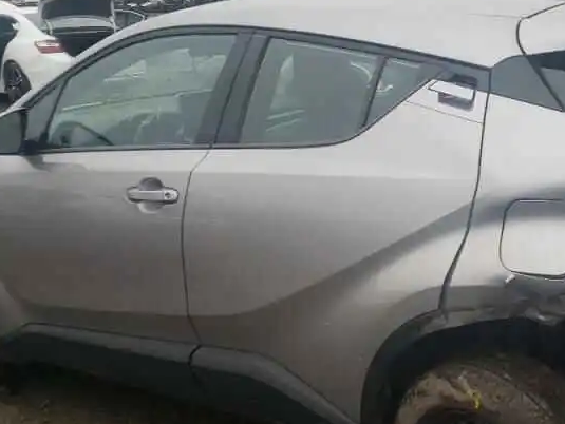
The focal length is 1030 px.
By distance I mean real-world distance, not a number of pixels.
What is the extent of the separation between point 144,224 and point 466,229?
125 cm

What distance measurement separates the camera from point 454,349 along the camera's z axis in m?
2.77

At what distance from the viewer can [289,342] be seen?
3.13 meters

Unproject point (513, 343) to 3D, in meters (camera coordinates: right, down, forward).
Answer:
(0.61, 0.35, 2.67)

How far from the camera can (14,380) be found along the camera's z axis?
180 inches

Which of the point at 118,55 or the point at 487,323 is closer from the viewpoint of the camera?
the point at 487,323

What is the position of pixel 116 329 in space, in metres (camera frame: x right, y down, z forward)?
(-0.58, 0.42, 3.73)

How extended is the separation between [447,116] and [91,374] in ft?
6.14

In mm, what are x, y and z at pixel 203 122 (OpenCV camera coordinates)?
(-256, -293, 3460)

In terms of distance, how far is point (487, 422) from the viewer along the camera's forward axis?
2669 millimetres

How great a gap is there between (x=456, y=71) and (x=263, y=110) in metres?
0.72

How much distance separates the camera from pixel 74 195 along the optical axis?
3752 mm

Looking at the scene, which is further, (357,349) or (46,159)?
(46,159)

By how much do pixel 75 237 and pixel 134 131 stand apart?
43cm

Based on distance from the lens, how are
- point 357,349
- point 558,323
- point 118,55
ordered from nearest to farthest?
point 558,323 → point 357,349 → point 118,55

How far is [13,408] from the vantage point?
4.41 metres

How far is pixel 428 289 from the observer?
271cm

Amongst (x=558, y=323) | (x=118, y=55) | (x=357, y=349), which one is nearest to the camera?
(x=558, y=323)

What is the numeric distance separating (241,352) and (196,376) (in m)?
0.25

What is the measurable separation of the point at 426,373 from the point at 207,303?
0.83 metres

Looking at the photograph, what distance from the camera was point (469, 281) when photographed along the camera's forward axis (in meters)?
2.62

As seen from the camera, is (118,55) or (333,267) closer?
(333,267)

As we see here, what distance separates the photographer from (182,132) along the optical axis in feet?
11.6
